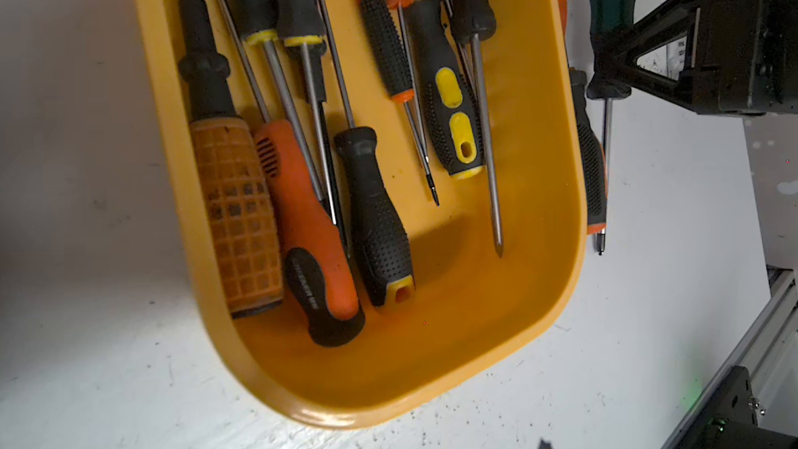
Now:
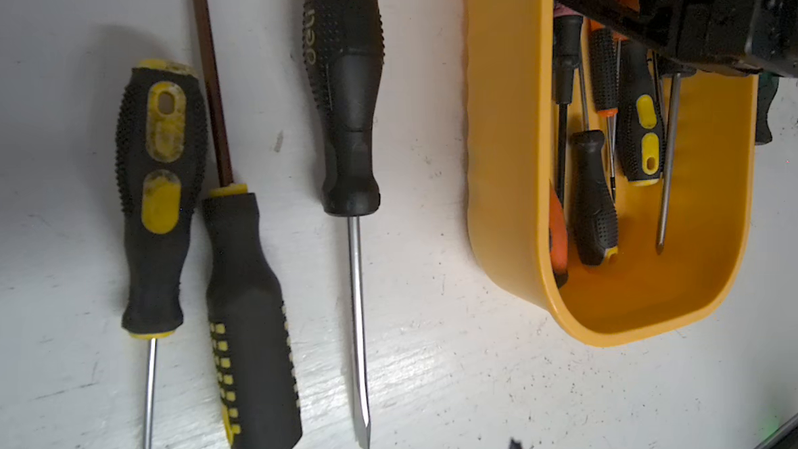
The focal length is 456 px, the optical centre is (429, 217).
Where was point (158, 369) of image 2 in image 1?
out of view
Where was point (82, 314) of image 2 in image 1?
out of view
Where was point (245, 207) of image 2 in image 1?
out of view
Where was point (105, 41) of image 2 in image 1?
out of view
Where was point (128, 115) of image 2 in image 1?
out of view
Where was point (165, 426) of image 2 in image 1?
out of view
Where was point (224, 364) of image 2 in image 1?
out of view
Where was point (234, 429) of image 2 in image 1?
out of view
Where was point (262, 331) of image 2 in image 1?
out of view
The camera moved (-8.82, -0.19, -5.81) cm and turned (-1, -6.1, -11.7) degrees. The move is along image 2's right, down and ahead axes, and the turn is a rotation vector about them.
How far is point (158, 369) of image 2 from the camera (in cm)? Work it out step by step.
In image 1: out of view, so can't triangulate
Depth: about 16.3 cm
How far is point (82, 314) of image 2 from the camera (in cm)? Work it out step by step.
In image 1: out of view, so can't triangulate
Depth: about 15.0 cm
